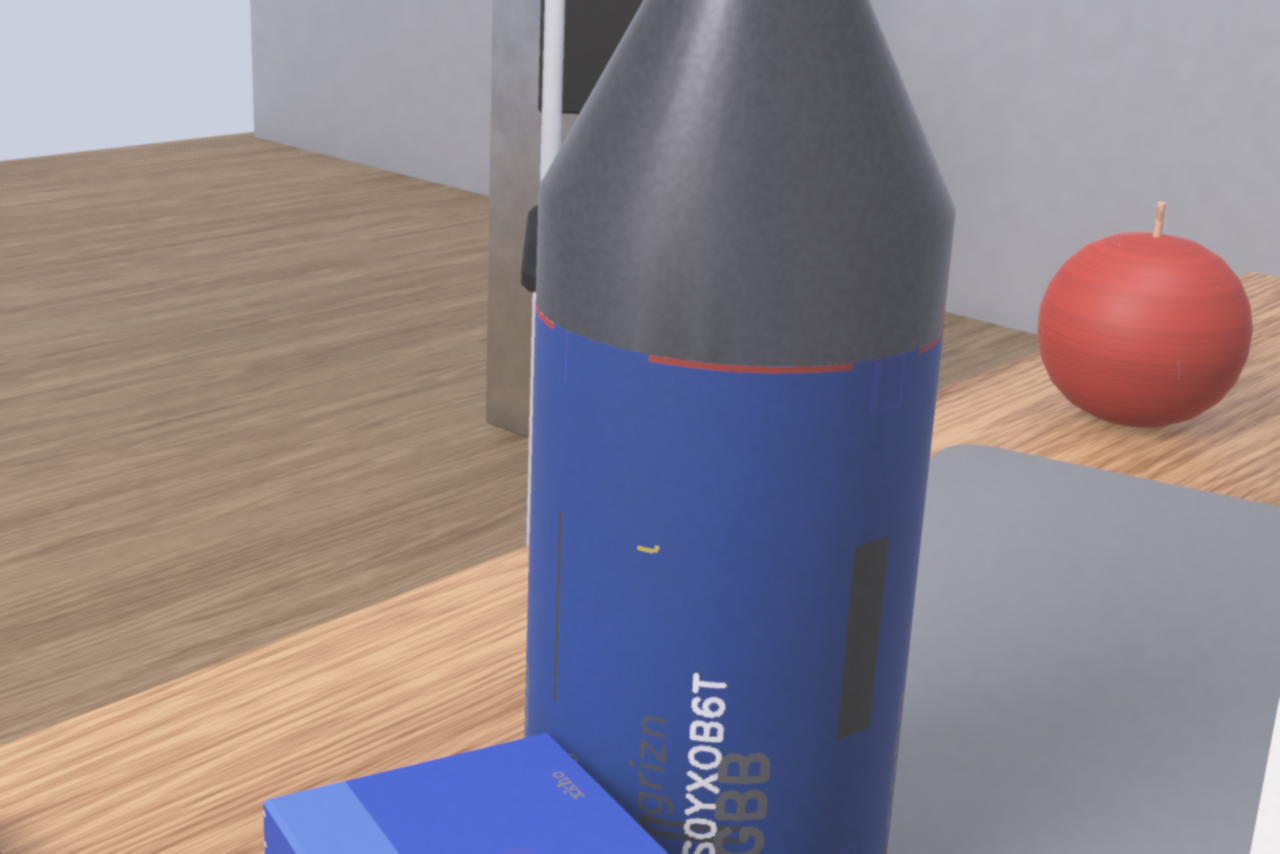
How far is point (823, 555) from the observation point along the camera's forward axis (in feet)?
0.781

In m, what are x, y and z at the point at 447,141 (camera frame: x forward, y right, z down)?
(4.826, -0.544, -0.808)

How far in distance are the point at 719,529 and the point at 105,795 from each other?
0.454ft

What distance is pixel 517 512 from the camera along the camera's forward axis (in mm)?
2579

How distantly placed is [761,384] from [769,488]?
0.015 meters

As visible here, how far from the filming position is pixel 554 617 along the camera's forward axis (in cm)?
25.4

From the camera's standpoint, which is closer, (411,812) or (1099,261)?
(411,812)

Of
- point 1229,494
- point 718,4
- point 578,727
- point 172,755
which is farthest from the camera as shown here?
point 1229,494

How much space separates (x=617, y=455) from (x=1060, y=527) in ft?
0.782

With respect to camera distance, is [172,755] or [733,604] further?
[172,755]

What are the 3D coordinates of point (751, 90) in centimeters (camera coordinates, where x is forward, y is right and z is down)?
(22.4, 1.5, -4.4)

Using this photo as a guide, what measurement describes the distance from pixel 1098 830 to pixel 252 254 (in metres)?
3.859

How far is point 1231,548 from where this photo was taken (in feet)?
1.433

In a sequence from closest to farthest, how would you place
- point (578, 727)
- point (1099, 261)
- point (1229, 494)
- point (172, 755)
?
point (578, 727)
point (172, 755)
point (1229, 494)
point (1099, 261)

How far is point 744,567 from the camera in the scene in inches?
9.29

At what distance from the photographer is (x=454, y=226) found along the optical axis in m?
4.379

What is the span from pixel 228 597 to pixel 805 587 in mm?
2104

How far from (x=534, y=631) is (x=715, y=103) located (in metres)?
0.087

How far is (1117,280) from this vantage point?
1.643 ft

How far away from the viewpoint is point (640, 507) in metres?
0.237

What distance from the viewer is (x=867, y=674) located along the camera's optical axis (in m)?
0.251

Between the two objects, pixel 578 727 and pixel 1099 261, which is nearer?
pixel 578 727

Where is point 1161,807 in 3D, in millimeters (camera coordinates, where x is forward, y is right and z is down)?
(317, 97, 71)
